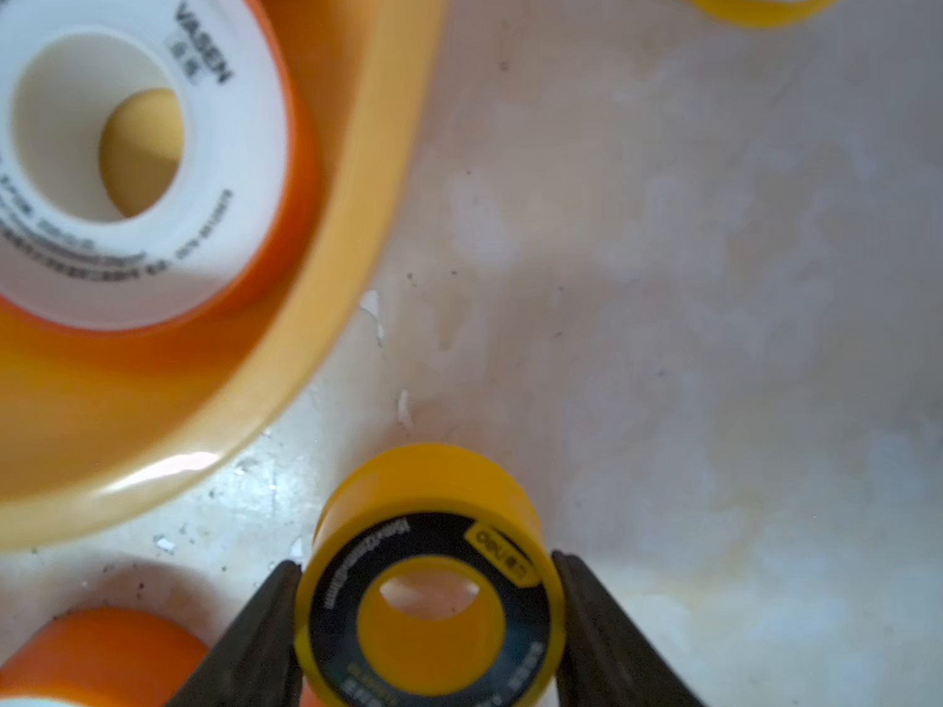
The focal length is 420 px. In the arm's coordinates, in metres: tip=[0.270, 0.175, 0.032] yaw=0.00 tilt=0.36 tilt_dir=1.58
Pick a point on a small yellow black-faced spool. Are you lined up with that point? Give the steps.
Small yellow black-faced spool: pixel (430, 513)
Where the gripper would land: (432, 530)
Gap right in the picture ~ 0.000 m
Gap up in the picture ~ 0.022 m
Picture right, in the arm's axes = (cos(yaw), sin(yaw)) = (cos(0.00), sin(0.00)) = (1.000, 0.000)
Picture up, in the arm's axes = (-sin(yaw), cos(yaw)) = (0.000, 1.000)
Move = gap right * picture right + gap up * picture up = 0.000 * (1.000, 0.000) + 0.022 * (0.000, 1.000) = (0.000, 0.022) m
Goal = tip + move = (0.270, 0.175) + (0.000, 0.022) = (0.270, 0.197) m
Distance to move = sqrt(0.000**2 + 0.022**2) = 0.022 m
Lined up (within 0.02 m)? 0.022 >= 0.02, so no
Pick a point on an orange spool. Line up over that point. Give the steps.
Orange spool: pixel (103, 665)
Where the gripper would land: (432, 530)
Gap right in the picture ~ -0.081 m
Gap up in the picture ~ -0.025 m
Picture right, in the arm's axes = (cos(yaw), sin(yaw)) = (cos(0.00), sin(0.00)) = (1.000, 0.000)
Picture up, in the arm's axes = (-sin(yaw), cos(yaw)) = (0.000, 1.000)
Move = gap right * picture right + gap up * picture up = -0.081 * (1.000, 0.000) + (-0.025) * (0.000, 1.000) = (-0.081, -0.025) m
Goal = tip + move = (0.270, 0.175) + (-0.081, -0.025) = (0.189, 0.150) m
Distance to move = sqrt((-0.081)**2 + (-0.025)**2) = 0.085 m
Lined up already (within 0.02 m)? 0.085 >= 0.02, so no
